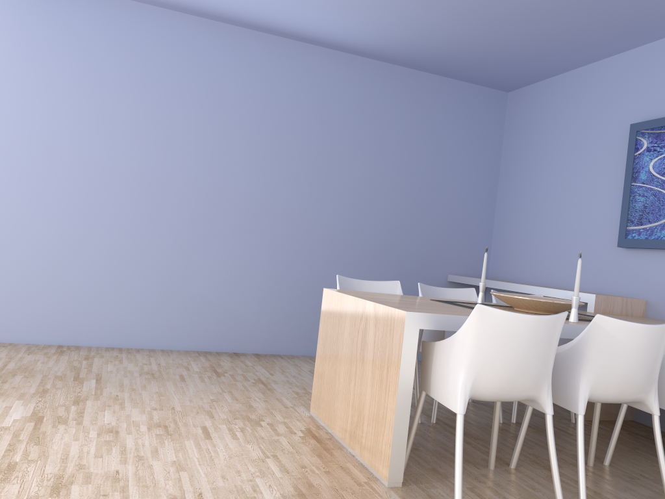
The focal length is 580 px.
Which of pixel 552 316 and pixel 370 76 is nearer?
pixel 552 316

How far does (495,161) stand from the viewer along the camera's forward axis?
18.7ft

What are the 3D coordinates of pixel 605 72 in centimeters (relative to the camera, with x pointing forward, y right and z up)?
(456, 216, 140)

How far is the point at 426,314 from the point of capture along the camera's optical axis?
238 centimetres

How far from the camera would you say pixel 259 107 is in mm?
4844

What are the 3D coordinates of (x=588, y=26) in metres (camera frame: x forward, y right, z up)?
(4.04, 1.80, 1.56)

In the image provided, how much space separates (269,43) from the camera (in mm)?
4857

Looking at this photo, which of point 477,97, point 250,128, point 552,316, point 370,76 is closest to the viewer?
point 552,316

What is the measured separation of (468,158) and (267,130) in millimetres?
1998

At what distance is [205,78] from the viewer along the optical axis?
468cm

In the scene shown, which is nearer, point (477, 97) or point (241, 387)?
point (241, 387)

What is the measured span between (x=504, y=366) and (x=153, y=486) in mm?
1383

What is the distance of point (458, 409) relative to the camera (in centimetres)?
220

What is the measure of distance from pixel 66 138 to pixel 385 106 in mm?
2689

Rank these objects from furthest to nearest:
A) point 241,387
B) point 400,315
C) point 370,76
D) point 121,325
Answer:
point 370,76, point 121,325, point 241,387, point 400,315

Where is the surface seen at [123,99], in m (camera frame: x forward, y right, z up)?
(4.47, -1.62, 1.16)

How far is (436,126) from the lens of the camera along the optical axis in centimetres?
544

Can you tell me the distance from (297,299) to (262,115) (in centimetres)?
160

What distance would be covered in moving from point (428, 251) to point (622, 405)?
2710mm

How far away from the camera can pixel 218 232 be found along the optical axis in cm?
476

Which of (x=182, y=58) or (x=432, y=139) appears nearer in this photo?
(x=182, y=58)

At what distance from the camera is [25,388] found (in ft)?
10.3

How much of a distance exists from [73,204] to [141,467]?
107 inches
